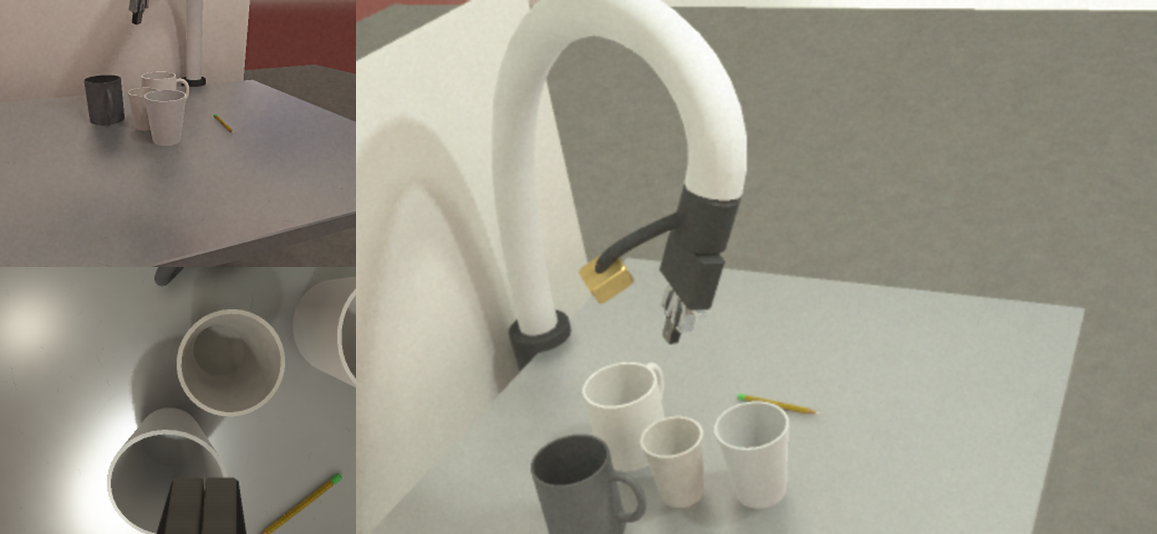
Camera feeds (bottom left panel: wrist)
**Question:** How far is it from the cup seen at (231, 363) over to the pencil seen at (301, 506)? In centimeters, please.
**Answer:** About 16.6cm.

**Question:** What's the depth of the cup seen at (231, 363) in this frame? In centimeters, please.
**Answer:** Its depth is about 31.4cm.

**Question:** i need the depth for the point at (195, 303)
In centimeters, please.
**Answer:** Around 30.5cm.

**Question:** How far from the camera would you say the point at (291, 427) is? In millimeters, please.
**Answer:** Around 333mm.

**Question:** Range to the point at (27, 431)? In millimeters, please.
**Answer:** 334mm or so.

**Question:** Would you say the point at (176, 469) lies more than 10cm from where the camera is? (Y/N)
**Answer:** Y

